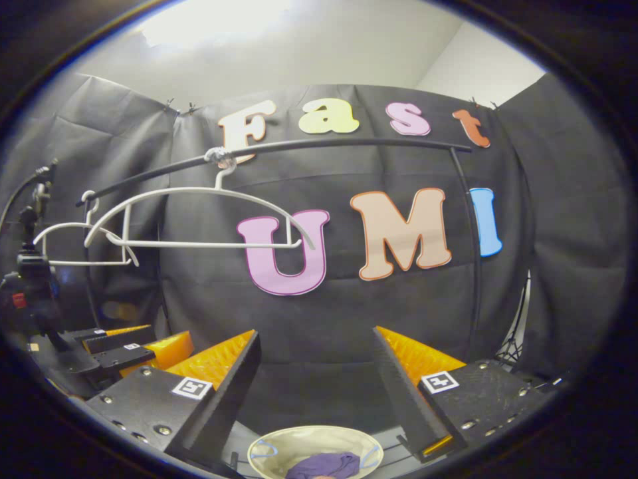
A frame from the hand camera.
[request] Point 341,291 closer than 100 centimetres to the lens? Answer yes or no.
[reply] Yes
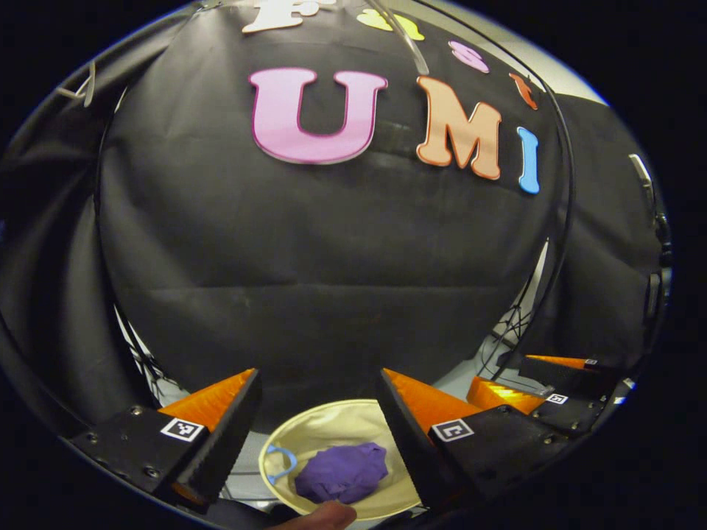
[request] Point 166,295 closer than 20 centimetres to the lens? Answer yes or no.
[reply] No
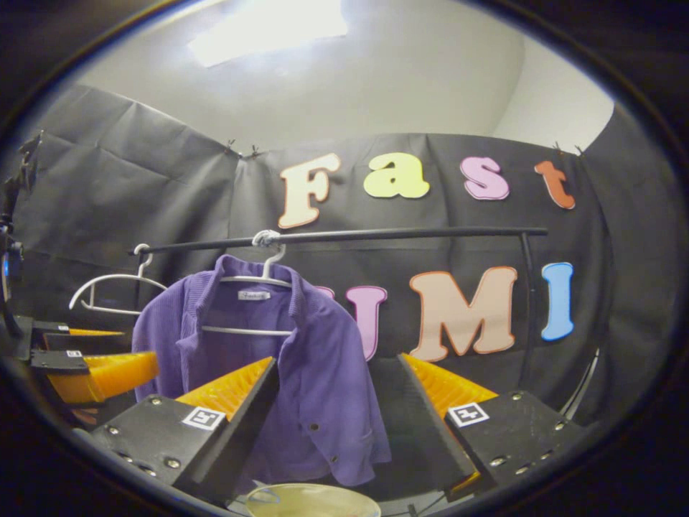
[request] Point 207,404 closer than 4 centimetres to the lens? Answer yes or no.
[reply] No
